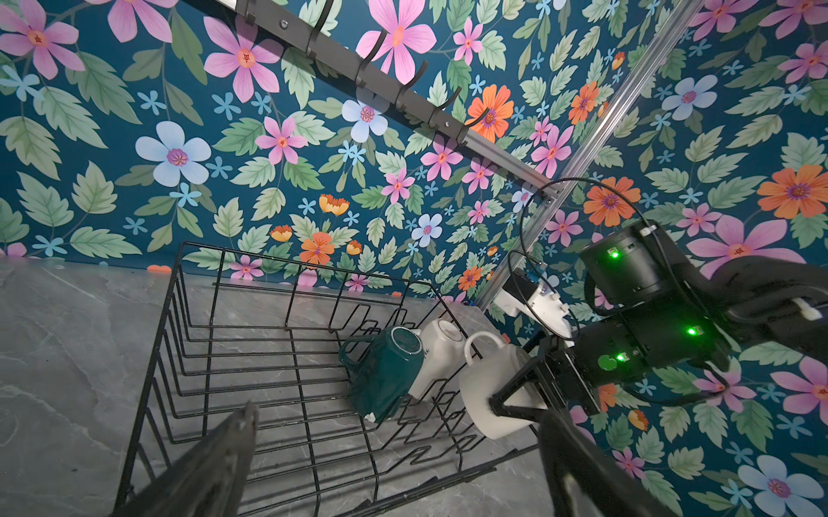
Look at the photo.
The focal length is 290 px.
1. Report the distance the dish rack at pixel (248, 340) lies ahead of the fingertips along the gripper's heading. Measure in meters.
0.290 m
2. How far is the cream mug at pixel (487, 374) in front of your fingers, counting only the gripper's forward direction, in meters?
0.193 m
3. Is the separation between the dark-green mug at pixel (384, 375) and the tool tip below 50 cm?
Yes
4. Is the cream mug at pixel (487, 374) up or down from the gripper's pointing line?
Down
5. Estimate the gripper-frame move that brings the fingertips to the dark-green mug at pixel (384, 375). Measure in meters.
0.014 m to the left, 0.207 m down, 0.214 m forward
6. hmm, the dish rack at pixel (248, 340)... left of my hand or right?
Left
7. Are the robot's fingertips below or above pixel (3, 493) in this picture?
Above
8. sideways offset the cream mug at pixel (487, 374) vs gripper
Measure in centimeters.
11.3 cm to the right
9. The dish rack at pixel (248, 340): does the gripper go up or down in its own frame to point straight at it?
Down
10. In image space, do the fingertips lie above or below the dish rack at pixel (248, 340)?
Below
